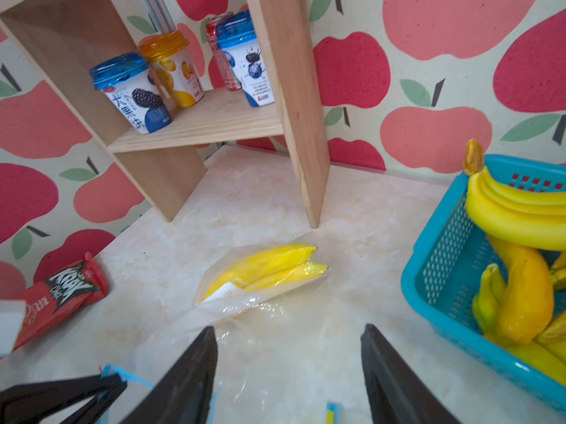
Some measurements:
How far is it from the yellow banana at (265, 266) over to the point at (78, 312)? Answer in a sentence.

The distance separating the yellow banana at (265, 266) and the point at (78, 312) is roughly 43.5 cm.

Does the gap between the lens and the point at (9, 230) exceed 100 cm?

Nope.

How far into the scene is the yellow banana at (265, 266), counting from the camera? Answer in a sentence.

The estimated depth of the yellow banana at (265, 266) from the camera is 36.5 cm.

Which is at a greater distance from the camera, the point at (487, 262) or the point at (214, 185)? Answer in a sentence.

Of the point at (487, 262) and the point at (214, 185), the one sitting further away is the point at (214, 185).

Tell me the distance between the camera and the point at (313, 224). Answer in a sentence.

The point at (313, 224) sits 46.8 cm from the camera.

